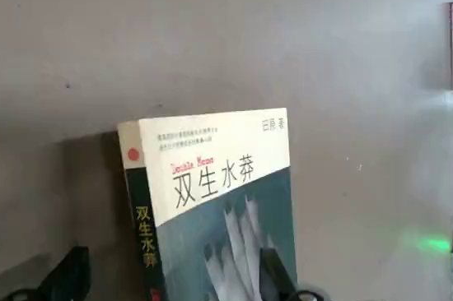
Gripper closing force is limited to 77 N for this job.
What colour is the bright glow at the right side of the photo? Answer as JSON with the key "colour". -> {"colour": "green"}
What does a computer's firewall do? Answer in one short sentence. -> It filters network traffic to block unwanted connections.
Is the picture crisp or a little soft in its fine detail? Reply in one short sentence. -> The picture is a little soft, so the smallest text is hard to read.
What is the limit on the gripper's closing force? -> 77 N
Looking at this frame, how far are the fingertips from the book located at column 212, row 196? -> approx. 4 centimeters
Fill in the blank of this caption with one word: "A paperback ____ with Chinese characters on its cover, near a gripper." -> book
